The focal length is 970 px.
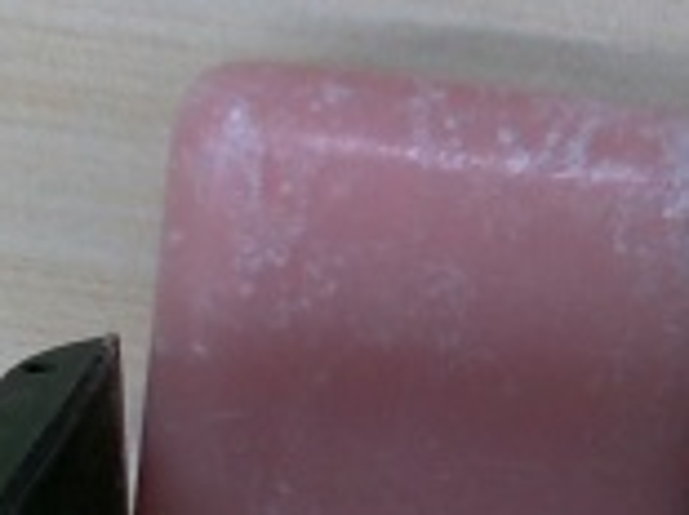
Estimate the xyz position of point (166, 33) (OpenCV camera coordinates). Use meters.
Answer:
(-0.021, -0.026, 0.115)

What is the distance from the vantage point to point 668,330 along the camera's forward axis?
2.82 inches

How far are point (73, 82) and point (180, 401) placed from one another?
2.20 inches

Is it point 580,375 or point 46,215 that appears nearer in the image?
point 580,375

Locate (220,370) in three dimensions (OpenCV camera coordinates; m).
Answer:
(-0.010, 0.009, 0.075)

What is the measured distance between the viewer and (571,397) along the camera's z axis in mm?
73

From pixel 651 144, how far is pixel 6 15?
0.081m

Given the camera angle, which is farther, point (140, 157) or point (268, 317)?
point (140, 157)

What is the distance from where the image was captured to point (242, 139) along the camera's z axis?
73 millimetres

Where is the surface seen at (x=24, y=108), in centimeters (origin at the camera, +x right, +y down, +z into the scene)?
(-3.9, -1.8, 11.8)

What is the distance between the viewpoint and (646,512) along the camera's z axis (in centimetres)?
7.3

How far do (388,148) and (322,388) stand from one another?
19 mm

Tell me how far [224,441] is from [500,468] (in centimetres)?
2.2

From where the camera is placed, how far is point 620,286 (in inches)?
2.82

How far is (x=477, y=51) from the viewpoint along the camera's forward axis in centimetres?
11.0

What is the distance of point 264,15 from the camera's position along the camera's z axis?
0.114 m

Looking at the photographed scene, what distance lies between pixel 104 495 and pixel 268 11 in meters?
0.059

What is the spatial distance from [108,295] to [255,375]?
0.161 ft

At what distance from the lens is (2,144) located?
11.9cm

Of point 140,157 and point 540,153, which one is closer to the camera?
point 540,153

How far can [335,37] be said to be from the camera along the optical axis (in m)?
0.113
